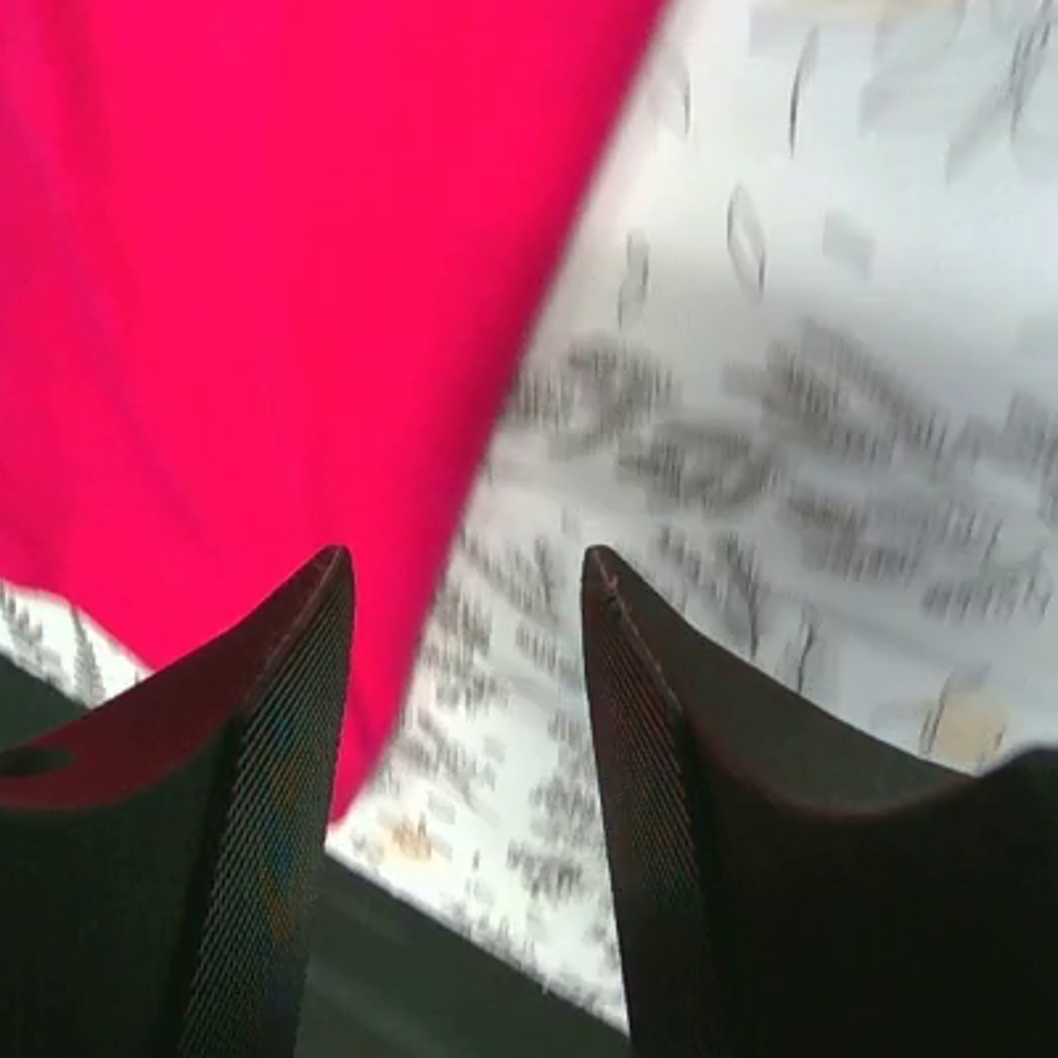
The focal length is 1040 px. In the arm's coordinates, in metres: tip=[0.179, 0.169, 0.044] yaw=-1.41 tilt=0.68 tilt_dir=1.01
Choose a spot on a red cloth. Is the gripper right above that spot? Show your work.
Red cloth: at (141, 133)
Where the gripper would land: (567, 477)
Error right in the image ~ -0.081 m
Error up in the image ~ 0.052 m
Image right, in the arm's axes = (cos(yaw), sin(yaw)) = (cos(-1.41), sin(-1.41)) = (0.160, -0.987)
Image up, in the arm's axes = (-sin(yaw), cos(yaw)) = (0.987, 0.160)
Move = error right * image right + error up * image up = -0.081 * (0.160, -0.987) + 0.052 * (0.987, 0.160) = (0.038, 0.088) m
Goal = tip + move = (0.179, 0.169) + (0.038, 0.088) = (0.217, 0.257) m
Distance to move = sqrt(0.038**2 + 0.088**2) = 0.096 m
Lined up (within 0.02 m)? 0.096 >= 0.02, so no
